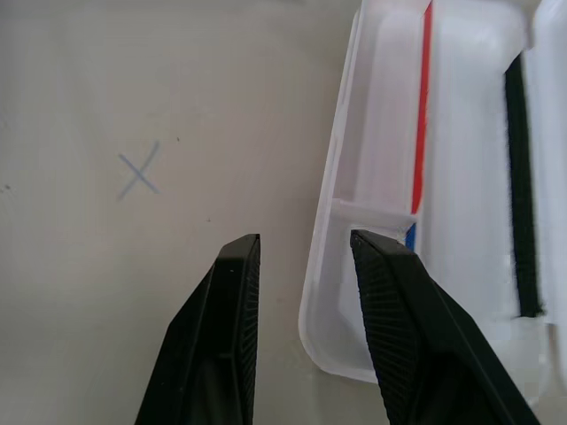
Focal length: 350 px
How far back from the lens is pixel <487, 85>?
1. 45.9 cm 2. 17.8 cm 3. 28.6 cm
2
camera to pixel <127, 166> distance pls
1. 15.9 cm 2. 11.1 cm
1
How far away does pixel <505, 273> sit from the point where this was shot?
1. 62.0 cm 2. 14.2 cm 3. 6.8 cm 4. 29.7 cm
2
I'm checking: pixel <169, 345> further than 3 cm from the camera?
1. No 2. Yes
2
